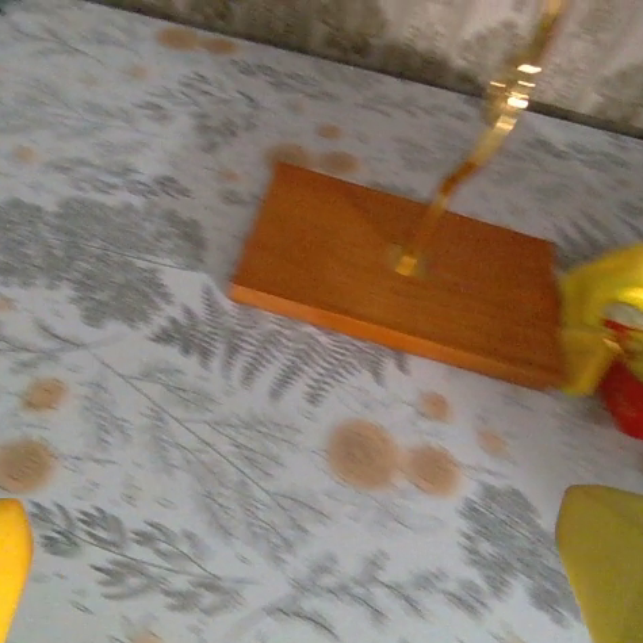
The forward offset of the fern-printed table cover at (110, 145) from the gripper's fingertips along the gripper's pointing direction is 13.5in.
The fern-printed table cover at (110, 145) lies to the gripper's left.
